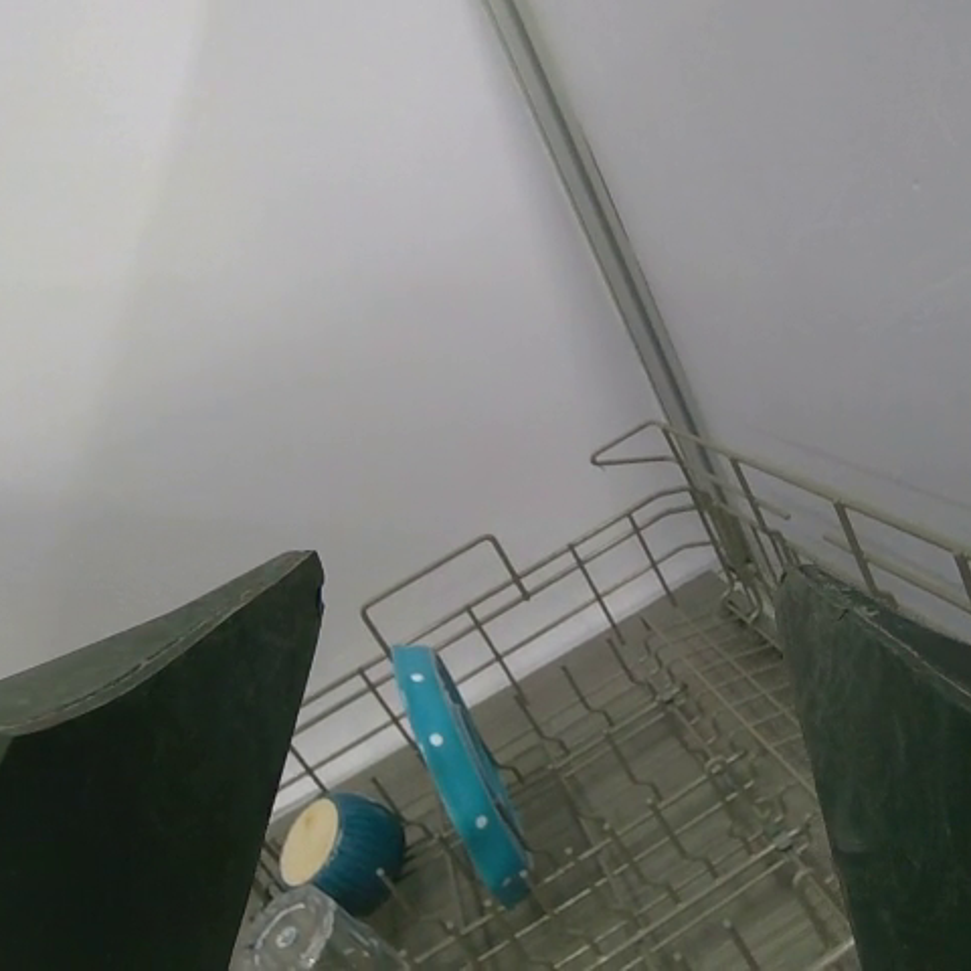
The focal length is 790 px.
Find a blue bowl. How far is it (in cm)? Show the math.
Position in the image: (346, 840)
Edges: (292, 824), (400, 874)
Apparent span = sqrt((400 - 292)**2 + (874 - 824)**2) = 119 px
Actual span ~ 9.1 cm
Distance from the camera = focal length * actual span / apparent span = 790 * 9.1 / 119 = 60.4 cm
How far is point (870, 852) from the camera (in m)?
0.104
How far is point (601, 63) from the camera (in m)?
0.611
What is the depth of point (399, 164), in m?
0.721
